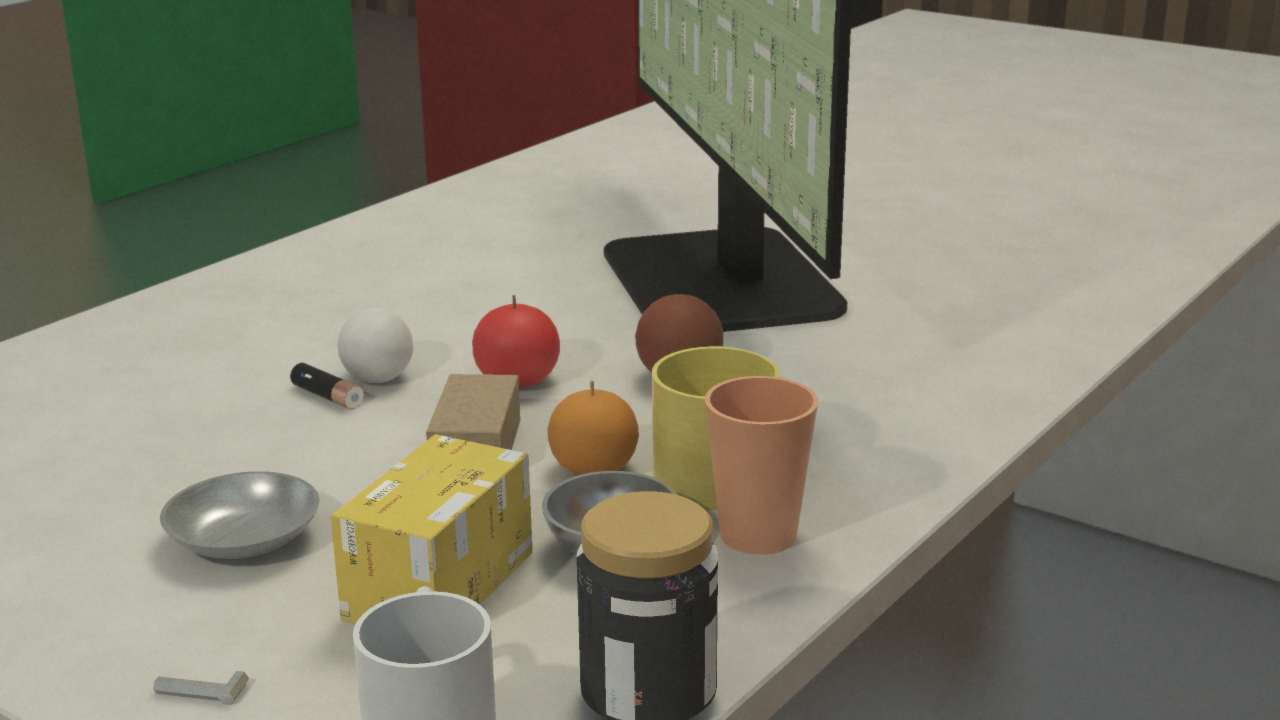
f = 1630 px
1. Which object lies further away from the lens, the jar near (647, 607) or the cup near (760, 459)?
cup
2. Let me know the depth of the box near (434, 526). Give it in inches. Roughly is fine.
35
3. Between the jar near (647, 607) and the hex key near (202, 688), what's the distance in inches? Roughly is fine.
10
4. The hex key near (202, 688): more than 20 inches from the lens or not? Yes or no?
yes
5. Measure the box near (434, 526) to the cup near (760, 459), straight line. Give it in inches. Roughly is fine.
8
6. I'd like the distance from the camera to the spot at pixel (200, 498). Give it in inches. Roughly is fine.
41
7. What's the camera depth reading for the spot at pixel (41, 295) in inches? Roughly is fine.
122
